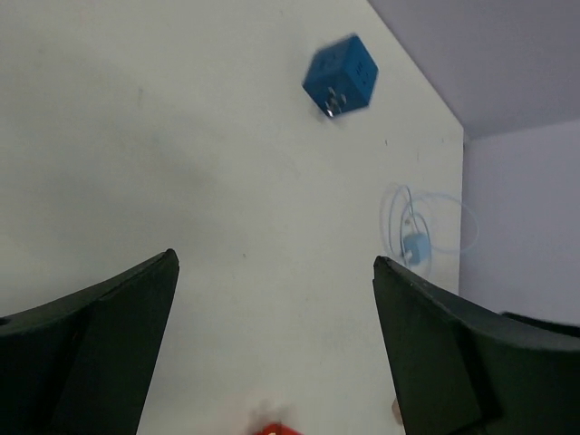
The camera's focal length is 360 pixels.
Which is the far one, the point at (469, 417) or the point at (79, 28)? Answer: It's the point at (79, 28).
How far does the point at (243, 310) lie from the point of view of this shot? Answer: I'd estimate 33.3 centimetres.
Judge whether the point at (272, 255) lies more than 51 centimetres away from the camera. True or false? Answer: False
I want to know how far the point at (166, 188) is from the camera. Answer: Maybe 28.3 centimetres.
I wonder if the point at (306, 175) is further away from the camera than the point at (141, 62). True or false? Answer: True
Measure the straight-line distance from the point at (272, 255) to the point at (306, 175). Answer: 10.6 centimetres
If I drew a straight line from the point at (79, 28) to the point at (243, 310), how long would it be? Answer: 25.6 centimetres or so.
